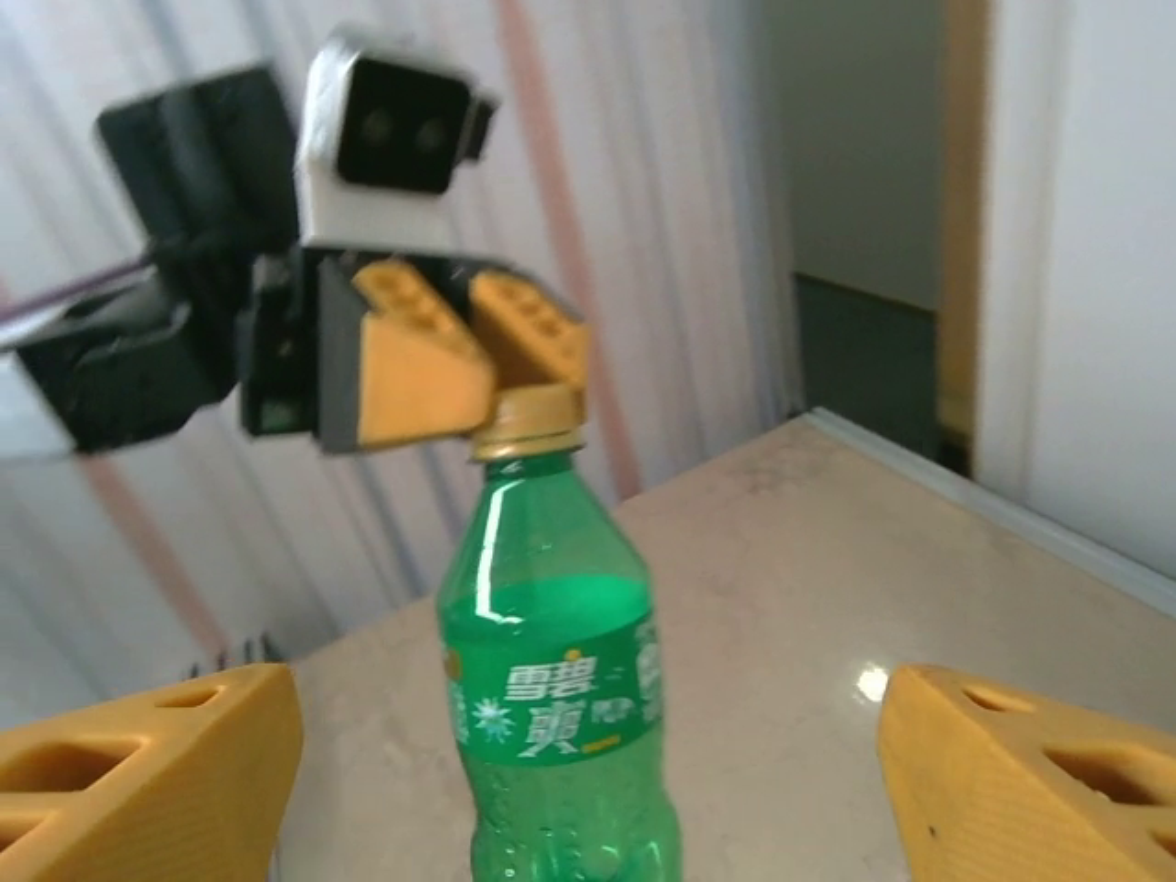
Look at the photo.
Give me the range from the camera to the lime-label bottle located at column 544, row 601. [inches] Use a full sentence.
The lime-label bottle located at column 544, row 601 appears at a camera distance of 7.2 in.
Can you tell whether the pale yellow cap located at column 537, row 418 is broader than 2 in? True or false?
false
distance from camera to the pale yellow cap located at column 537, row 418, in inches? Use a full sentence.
The distance from the camera to the pale yellow cap located at column 537, row 418 is 7.5 in.
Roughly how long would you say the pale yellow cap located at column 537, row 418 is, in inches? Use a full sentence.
The true length of the pale yellow cap located at column 537, row 418, not its pixel size, is 1.1 in.
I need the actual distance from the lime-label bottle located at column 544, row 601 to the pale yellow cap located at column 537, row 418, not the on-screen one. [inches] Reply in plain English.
Straight-line distance, the lime-label bottle located at column 544, row 601 to the pale yellow cap located at column 537, row 418: 1.9 in.
